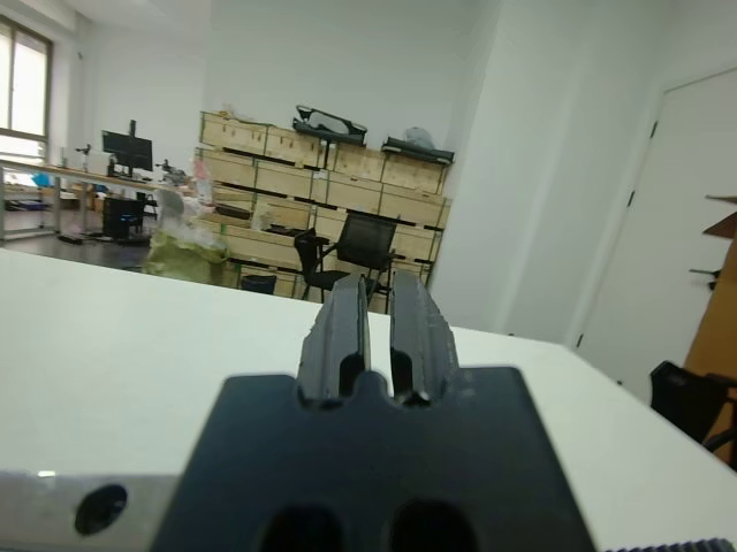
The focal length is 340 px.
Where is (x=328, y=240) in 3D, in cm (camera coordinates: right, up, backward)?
(-40.9, 42.9, -268.6)

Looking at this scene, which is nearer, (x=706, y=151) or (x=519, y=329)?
(x=706, y=151)

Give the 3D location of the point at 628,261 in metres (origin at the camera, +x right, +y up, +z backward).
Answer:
(1.699, 0.231, -2.337)

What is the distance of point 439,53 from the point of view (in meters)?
2.817

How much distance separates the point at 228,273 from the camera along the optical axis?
2.665 metres

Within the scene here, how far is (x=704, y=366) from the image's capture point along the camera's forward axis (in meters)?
1.222

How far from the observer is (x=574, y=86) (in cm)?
233.4

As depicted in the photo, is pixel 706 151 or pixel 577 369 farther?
pixel 706 151

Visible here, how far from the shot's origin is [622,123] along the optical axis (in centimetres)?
236.4

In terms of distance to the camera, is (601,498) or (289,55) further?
(289,55)

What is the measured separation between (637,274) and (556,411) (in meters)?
2.352

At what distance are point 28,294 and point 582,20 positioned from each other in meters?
3.182

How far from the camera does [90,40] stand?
3640 millimetres

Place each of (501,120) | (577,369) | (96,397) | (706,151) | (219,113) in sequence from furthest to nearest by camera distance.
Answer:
1. (219,113)
2. (501,120)
3. (706,151)
4. (577,369)
5. (96,397)

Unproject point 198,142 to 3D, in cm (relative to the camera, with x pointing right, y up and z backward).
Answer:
(-152.1, 128.3, -284.8)

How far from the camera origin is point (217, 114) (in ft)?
9.137

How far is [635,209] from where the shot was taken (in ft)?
7.751

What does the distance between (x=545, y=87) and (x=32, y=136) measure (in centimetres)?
552.5

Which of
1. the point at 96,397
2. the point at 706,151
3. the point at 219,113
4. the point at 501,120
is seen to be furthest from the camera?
the point at 219,113

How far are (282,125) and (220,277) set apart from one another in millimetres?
1380

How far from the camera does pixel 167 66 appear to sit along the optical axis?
3.654m

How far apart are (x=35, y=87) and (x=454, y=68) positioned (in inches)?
188.67

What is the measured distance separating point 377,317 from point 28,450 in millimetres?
492
